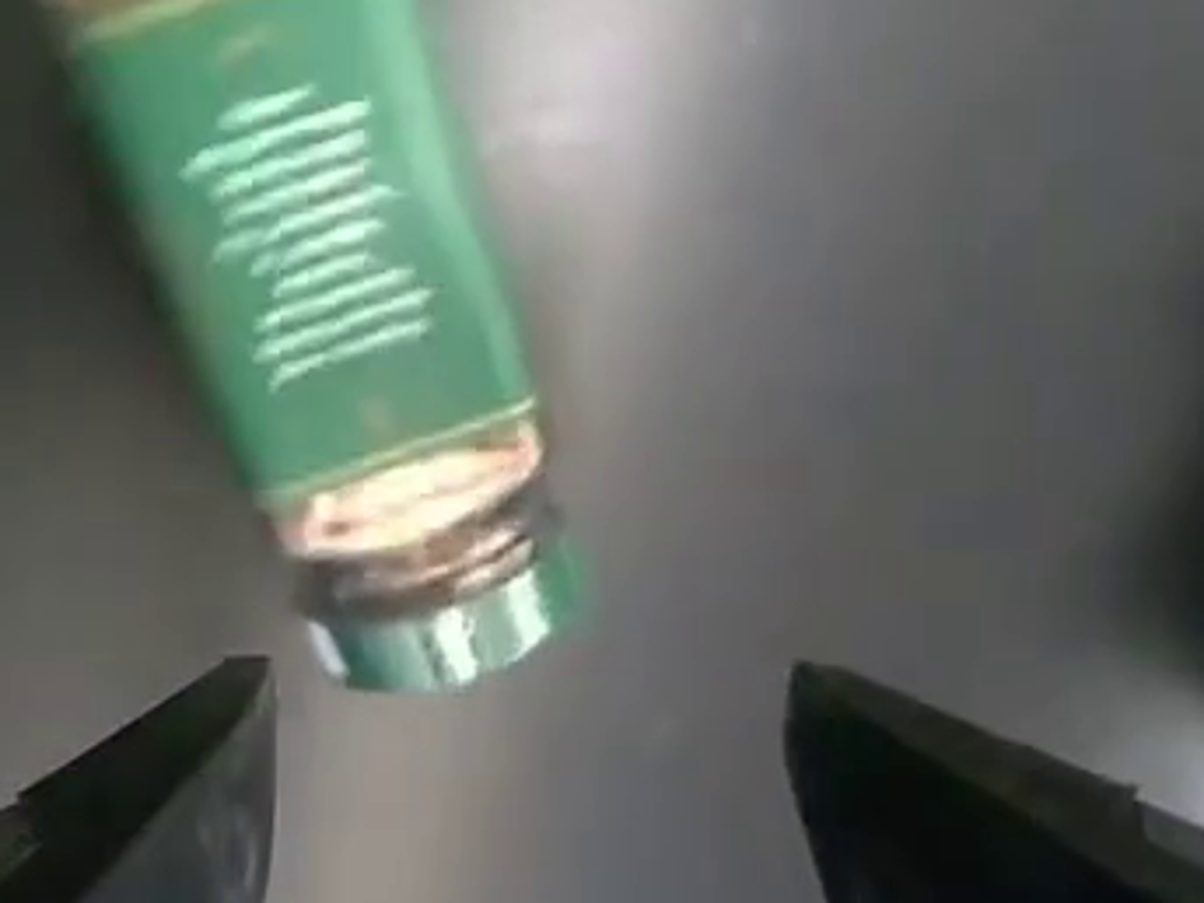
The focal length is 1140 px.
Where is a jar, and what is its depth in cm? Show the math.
Location: (316, 264)
Edge pixels: (191, 344), (482, 223)
Apparent size = √((482 - 191)² + (344 - 223)²) = 315 px
Physical size ≈ 3.8 cm
Distance = focal length × physical size / apparent size = 1140 × 3.8 / 315 = 13.8 cm
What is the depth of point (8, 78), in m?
0.163
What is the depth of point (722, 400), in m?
0.197
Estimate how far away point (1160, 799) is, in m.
0.245
